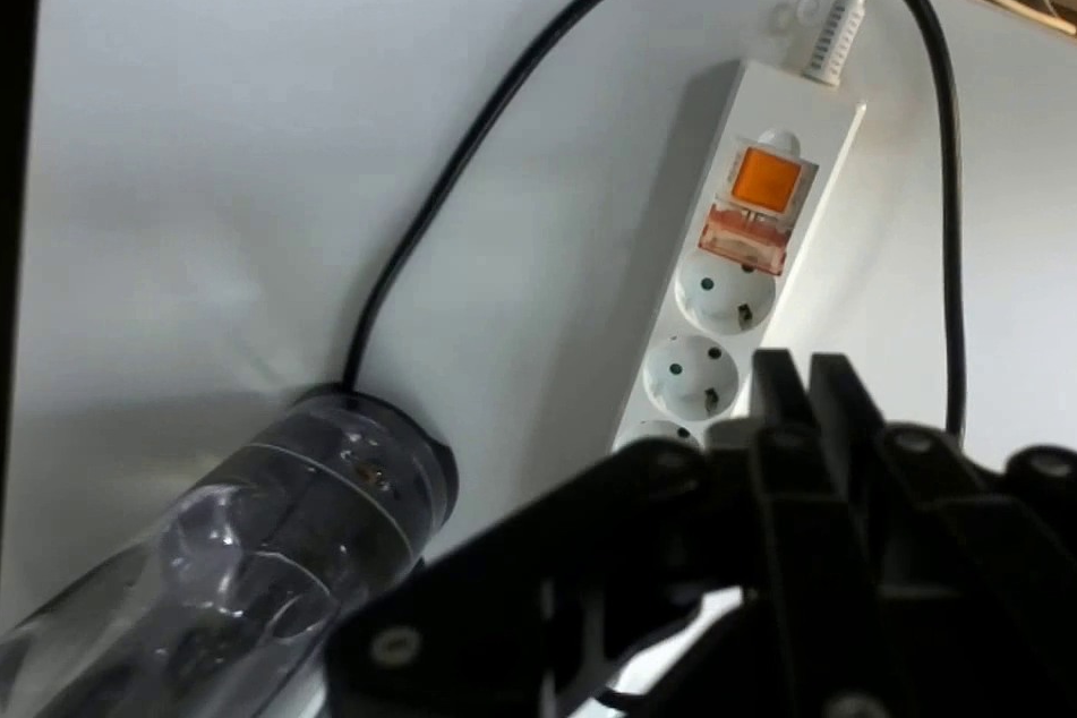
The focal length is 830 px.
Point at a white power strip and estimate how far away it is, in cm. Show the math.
Position in the image: (787, 125)
Edge pixels: (678, 252), (785, 290)
Apparent span = sqrt((785 - 678)^2 + (290 - 252)^2) = 114 px
True span ≈ 4.5 cm
Distance from the camera = focal length * true span / apparent span = 830 * 4.5 / 114 = 32.8 cm
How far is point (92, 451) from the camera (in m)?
0.471
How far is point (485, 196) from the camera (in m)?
0.381
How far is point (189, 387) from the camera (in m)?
0.445
